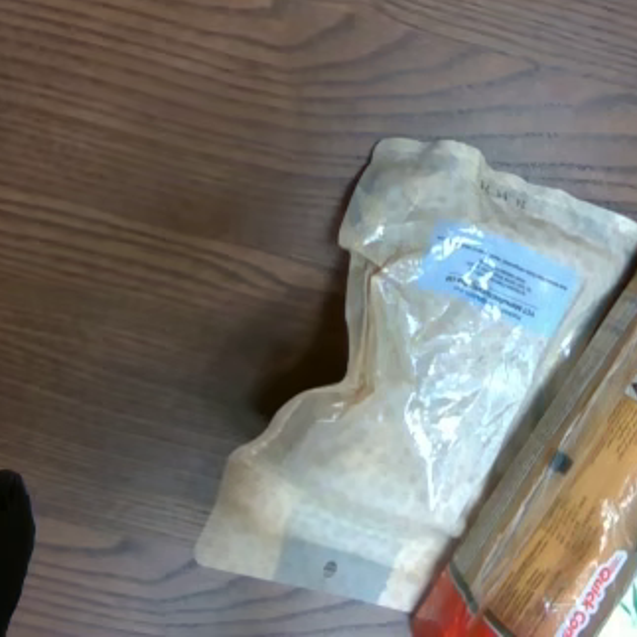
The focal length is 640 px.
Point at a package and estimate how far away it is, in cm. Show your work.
Position in the image: (488, 259)
Edge pixels: (324, 590), (517, 178)
Size in pixels = sqrt((517 - 324)^2 + (590 - 178)^2) = 455 px
Physical size: about 21.9 cm
Depth = focal length * physical size / size in pixels = 640 * 21.9 / 455 = 30.8 cm
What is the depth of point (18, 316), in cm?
31.7
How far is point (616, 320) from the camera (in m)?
0.301
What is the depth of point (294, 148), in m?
0.312
